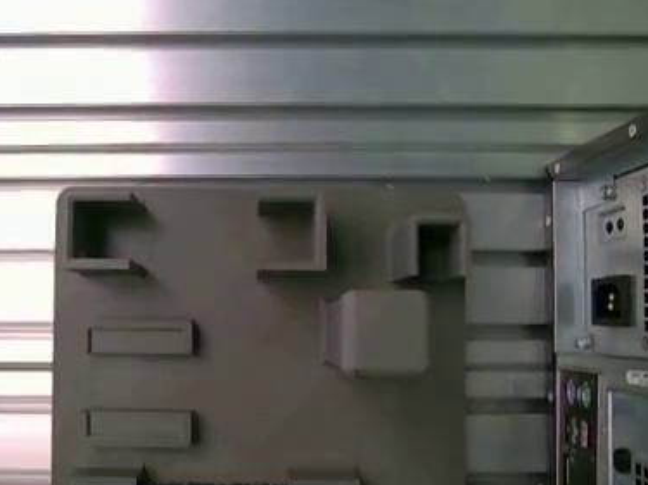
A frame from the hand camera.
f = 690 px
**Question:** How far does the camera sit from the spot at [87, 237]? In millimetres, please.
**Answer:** 339 mm

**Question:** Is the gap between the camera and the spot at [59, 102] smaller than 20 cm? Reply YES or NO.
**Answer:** NO

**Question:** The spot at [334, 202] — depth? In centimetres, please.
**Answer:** 37.1 cm

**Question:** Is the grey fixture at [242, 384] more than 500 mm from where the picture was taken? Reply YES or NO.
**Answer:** NO

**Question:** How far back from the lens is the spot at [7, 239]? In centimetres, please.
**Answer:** 35.7 cm

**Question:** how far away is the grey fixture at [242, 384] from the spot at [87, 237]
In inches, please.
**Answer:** 4.4 in

